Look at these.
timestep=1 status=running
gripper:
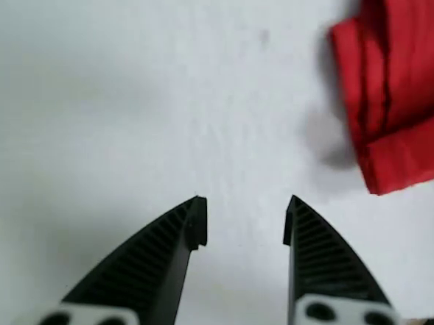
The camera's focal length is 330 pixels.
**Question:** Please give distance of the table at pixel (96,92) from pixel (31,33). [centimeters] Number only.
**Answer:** 4.2

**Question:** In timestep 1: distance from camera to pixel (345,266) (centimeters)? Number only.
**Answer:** 9.2

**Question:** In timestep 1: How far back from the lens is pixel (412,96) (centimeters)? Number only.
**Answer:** 17.6

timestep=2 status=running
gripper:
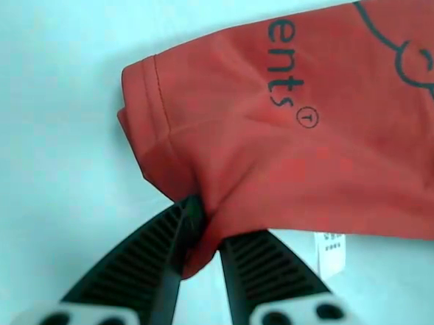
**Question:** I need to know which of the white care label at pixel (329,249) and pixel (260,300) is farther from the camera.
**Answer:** white care label at pixel (329,249)

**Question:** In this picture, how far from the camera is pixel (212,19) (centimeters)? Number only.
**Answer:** 16.2

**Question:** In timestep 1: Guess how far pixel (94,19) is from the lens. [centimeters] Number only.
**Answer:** 16.6

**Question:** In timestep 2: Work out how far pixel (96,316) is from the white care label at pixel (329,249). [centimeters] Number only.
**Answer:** 16.8

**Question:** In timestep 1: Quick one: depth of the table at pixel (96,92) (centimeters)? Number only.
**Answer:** 18.2

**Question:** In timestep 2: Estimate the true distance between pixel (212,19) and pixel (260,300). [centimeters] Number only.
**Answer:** 13.1

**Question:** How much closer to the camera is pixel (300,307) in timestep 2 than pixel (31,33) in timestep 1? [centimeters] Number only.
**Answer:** 9.1

